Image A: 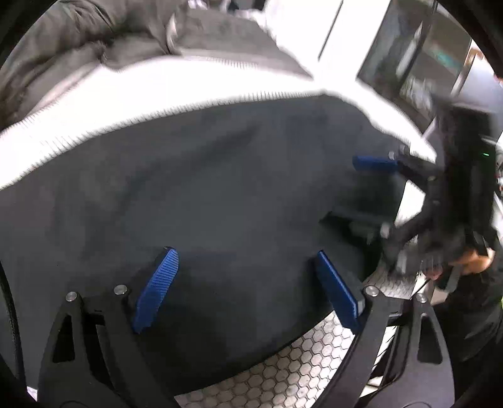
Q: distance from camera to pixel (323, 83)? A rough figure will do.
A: about 48 centimeters
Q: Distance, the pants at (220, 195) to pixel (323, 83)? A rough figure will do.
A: about 55 centimeters
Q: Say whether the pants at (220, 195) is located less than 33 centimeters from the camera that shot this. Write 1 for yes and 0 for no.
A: 1
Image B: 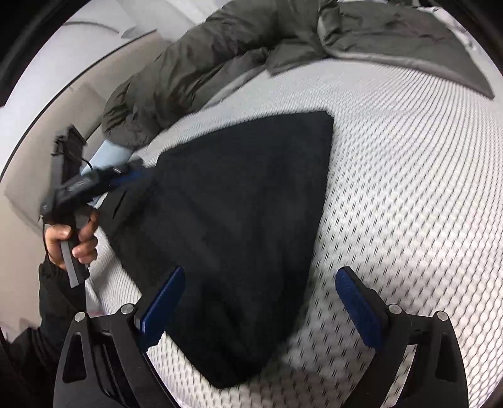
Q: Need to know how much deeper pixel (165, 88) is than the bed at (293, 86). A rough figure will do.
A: about 13 centimeters
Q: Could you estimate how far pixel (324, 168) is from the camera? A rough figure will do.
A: about 16 centimeters
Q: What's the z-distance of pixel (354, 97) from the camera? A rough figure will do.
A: about 22 centimeters
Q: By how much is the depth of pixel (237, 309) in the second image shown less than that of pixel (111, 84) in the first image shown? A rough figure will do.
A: 13 centimeters
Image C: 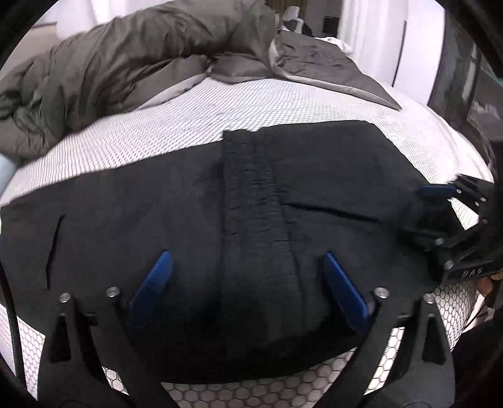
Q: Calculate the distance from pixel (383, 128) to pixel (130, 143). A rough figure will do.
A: about 50 centimeters
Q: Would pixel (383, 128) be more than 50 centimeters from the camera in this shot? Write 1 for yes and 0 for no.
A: 0
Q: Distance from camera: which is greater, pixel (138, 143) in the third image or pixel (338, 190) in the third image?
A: pixel (138, 143) in the third image
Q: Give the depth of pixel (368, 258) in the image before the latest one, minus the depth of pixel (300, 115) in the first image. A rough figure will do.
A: -12 centimeters
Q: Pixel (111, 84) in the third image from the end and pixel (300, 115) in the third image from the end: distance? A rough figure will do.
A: about 36 centimeters
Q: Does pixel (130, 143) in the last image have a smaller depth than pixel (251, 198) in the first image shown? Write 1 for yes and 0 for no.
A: 0
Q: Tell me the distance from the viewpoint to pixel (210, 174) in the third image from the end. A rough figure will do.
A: about 16 centimeters
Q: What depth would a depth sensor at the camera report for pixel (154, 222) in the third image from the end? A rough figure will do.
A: about 13 centimeters
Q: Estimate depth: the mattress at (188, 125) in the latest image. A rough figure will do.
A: about 31 centimeters
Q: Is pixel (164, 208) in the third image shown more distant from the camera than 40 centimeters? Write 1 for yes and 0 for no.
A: 0
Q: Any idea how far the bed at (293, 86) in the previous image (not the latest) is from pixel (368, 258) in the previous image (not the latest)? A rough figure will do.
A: about 36 centimeters
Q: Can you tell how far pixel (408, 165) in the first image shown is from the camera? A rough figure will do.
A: about 15 centimeters
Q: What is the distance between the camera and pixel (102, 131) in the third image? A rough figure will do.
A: about 31 centimeters
